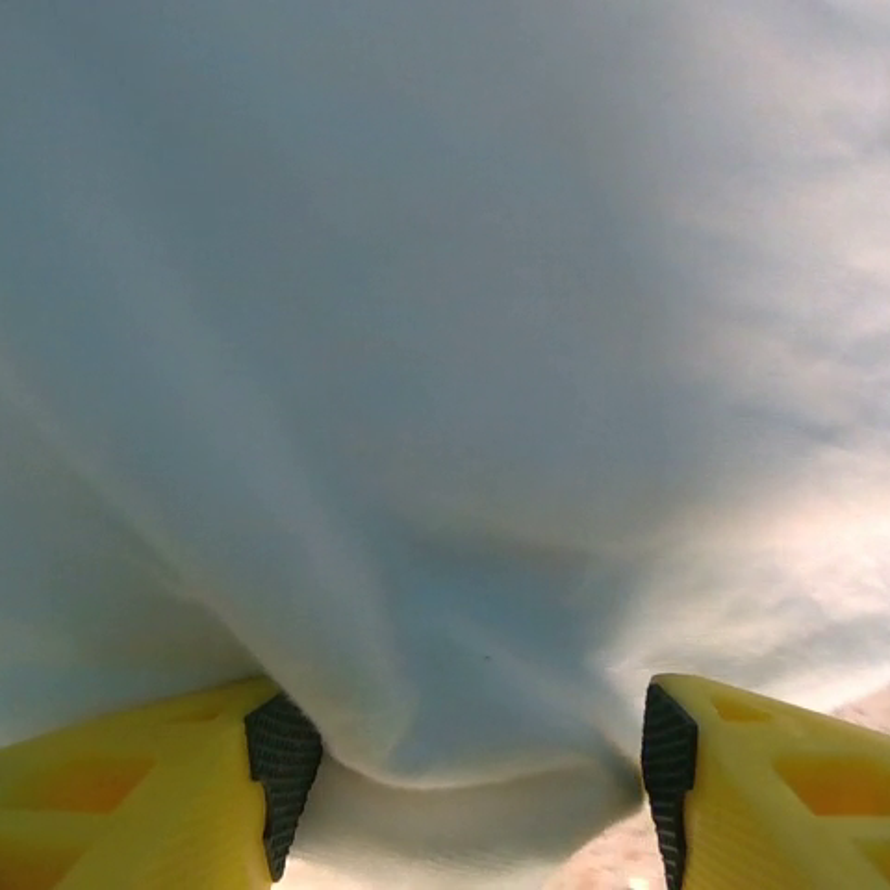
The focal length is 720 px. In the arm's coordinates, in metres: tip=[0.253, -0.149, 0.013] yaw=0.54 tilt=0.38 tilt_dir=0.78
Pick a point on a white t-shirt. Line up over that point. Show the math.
White t-shirt: pixel (457, 371)
Going straight down, the gripper lands at: (465, 709)
Gap right in the picture ≈ 0.000 m
Gap up in the picture ≈ 0.044 m
Picture right, in the arm's axes = (cos(yaw), sin(yaw)) = (cos(0.54), sin(0.54)) = (0.858, 0.514)
Picture up, in the arm's axes = (-sin(yaw), cos(yaw)) = (-0.514, 0.858)
Move = gap right × picture right + gap up × picture up = 0.000 × (0.858, 0.514) + 0.044 × (-0.514, 0.858) = (-0.023, 0.038) m
Target = tip + move = (0.253, -0.149) + (-0.023, 0.038) = (0.230, -0.111) m
Distance to move = √((-0.023)² + 0.038²) = 0.044 m
Lined up already (within 0.02 m)? 0.044 ≥ 0.02, so no
